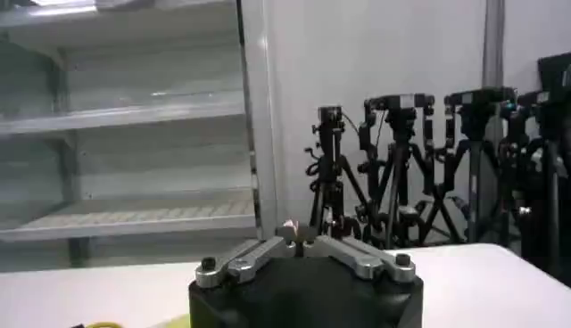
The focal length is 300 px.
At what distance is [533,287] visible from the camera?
0.38 meters

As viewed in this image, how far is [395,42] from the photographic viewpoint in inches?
55.99

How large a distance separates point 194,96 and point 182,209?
52.5cm

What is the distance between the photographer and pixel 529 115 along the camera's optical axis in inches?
43.24

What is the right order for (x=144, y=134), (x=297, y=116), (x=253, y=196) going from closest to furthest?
(x=253, y=196) → (x=144, y=134) → (x=297, y=116)

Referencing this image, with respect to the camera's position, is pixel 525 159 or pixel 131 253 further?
pixel 131 253

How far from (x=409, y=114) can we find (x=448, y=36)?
692 mm

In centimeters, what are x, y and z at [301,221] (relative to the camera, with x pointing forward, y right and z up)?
(149.2, 6.0, -26.0)

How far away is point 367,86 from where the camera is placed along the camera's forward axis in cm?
145.2

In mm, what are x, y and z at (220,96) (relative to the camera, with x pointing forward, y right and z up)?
(1302, -302, 321)

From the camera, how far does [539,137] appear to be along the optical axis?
1.07 m

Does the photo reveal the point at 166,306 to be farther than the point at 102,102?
No

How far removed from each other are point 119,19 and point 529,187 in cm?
154.5

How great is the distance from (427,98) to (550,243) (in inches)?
25.01

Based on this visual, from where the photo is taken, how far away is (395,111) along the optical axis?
3.432 ft

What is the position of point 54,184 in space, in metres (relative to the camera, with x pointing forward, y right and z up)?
(1.266, -1.015, -0.066)

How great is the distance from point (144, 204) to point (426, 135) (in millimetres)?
1151

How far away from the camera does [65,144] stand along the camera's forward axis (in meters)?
1.30

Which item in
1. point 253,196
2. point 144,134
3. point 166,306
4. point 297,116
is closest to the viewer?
point 166,306

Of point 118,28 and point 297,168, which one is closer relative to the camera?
point 118,28

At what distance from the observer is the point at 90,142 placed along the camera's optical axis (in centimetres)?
132.1

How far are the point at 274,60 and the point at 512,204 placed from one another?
44.31 inches

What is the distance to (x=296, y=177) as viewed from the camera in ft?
4.88
